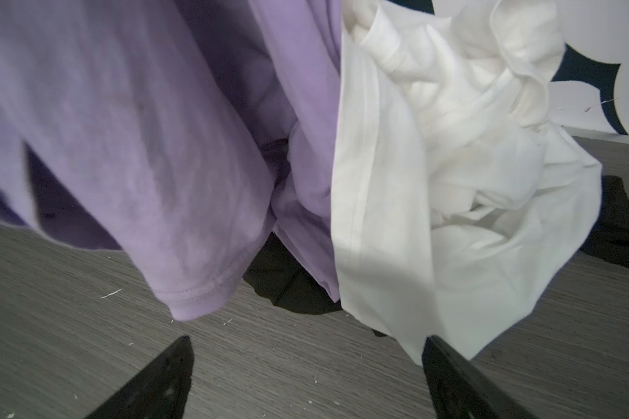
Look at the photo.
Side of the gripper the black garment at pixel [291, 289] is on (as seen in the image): left
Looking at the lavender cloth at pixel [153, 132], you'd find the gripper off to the right in this shot.
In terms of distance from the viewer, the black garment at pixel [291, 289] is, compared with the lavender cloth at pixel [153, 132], farther.
